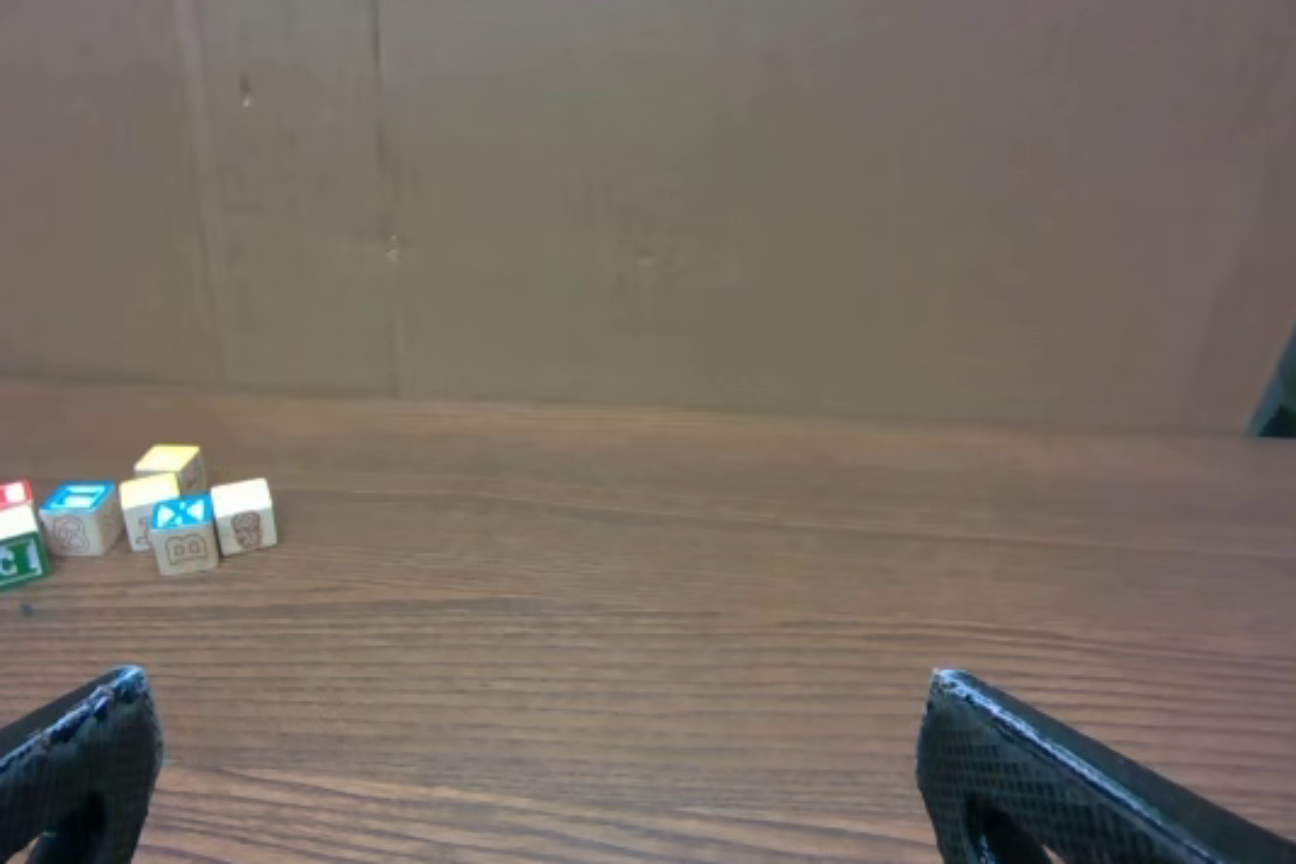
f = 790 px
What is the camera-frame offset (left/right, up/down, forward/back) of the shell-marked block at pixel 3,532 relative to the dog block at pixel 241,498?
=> 4.4 in left / 0.6 in down / 1.4 in back
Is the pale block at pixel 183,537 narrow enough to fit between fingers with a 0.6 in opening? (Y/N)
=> N
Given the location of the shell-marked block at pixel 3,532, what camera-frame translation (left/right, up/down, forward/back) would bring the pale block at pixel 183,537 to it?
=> 3.5 in left / 0.1 in up / 0.4 in back
